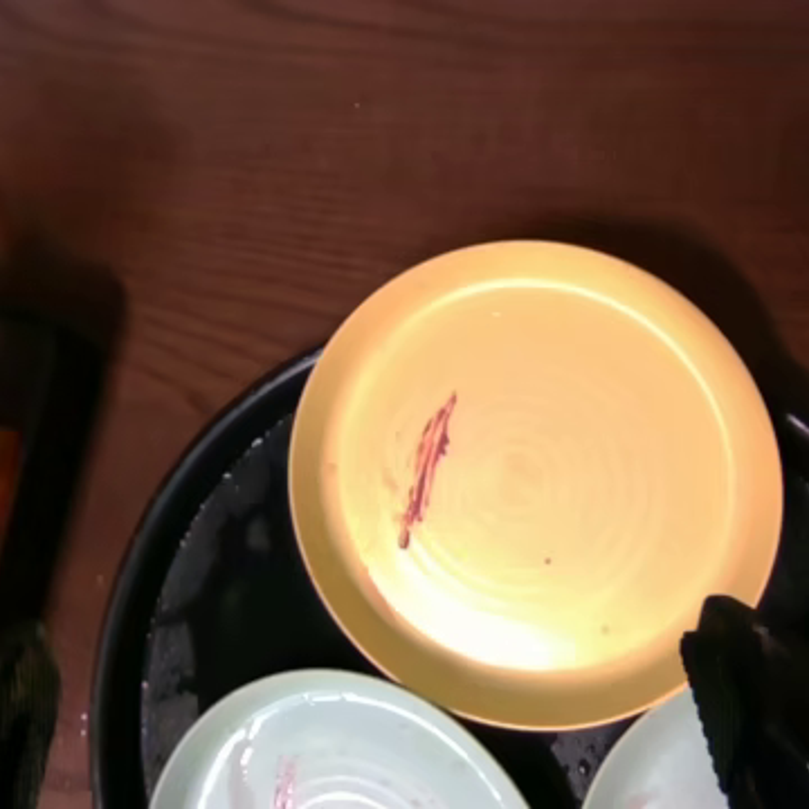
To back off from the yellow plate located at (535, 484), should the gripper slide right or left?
left
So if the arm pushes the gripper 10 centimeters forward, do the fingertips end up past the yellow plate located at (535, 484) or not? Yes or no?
no
